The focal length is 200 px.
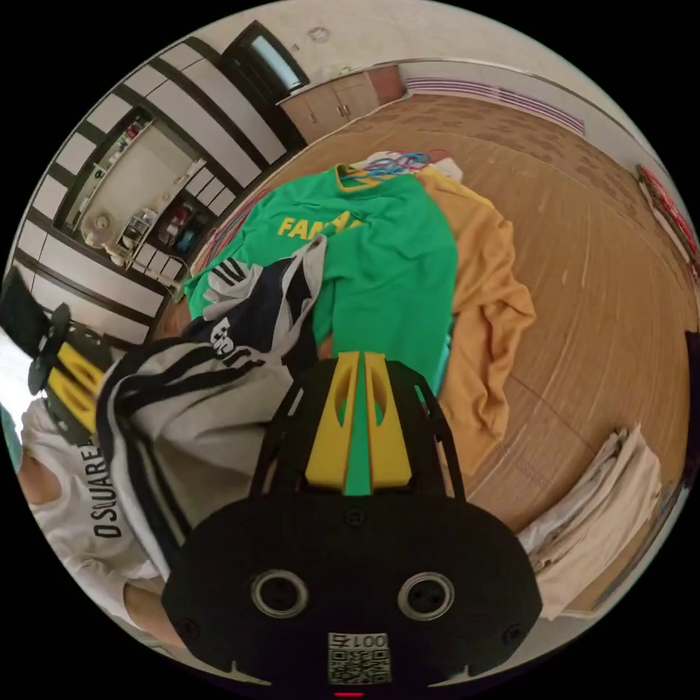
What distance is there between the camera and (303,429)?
7.4cm

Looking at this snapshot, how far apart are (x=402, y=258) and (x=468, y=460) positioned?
296 millimetres

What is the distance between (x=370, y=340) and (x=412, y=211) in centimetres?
23.4

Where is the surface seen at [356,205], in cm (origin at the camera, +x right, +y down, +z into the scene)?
(0.8, -30.0, 34.6)

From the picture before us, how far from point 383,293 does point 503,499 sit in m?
0.36

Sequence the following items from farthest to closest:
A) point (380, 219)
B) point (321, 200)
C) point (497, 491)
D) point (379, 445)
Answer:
point (321, 200), point (380, 219), point (497, 491), point (379, 445)

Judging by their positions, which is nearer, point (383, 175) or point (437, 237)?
point (437, 237)

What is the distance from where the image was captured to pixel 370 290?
280 millimetres

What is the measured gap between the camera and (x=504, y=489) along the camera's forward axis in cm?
21.7

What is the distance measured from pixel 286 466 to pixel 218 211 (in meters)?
3.41

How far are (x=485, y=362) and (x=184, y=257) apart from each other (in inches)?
133.06

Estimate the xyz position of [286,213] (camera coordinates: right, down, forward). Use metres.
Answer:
(-0.168, -0.365, 0.435)

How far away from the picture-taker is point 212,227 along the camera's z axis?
7.085ft

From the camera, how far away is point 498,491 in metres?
0.22

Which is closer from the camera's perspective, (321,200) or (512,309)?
(512,309)

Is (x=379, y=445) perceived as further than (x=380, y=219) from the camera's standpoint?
No

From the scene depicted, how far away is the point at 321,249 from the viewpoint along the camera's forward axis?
28.6 centimetres

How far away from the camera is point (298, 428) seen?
0.07m

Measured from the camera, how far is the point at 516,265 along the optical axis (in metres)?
0.28

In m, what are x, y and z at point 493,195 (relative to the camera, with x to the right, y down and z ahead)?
(0.343, -0.391, 0.331)

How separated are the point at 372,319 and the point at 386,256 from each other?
99 millimetres

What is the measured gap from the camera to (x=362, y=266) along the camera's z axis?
0.943ft

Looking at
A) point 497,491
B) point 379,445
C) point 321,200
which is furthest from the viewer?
point 321,200
